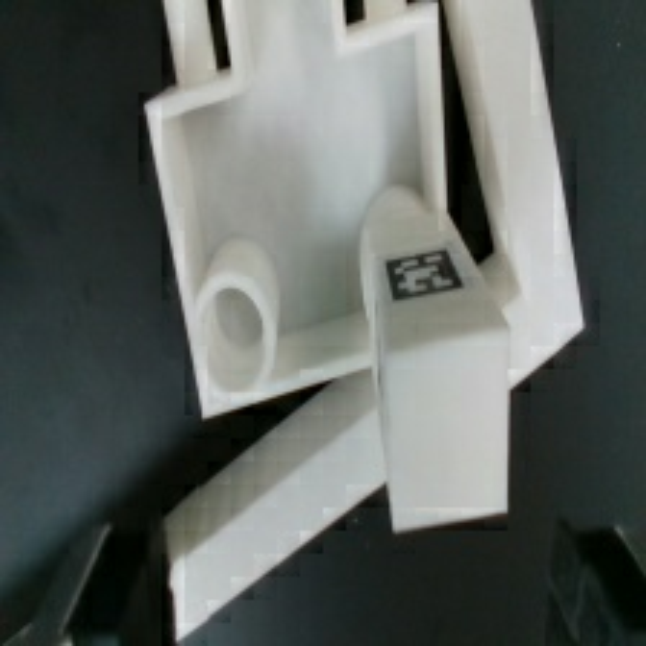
At which pixel can you see a round peg, and how far away, in inches?
Answer: (237, 307), 7.8 in
Is distance camera to the spot at (393, 364) smaller than 2 in?
Answer: No
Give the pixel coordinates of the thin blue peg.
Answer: I don't see any thin blue peg in this image.
please estimate depth for the spot at (4, 491)
(Unit: inches) Tell me briefly.
Answer: The spot at (4, 491) sits about 8.8 in away.
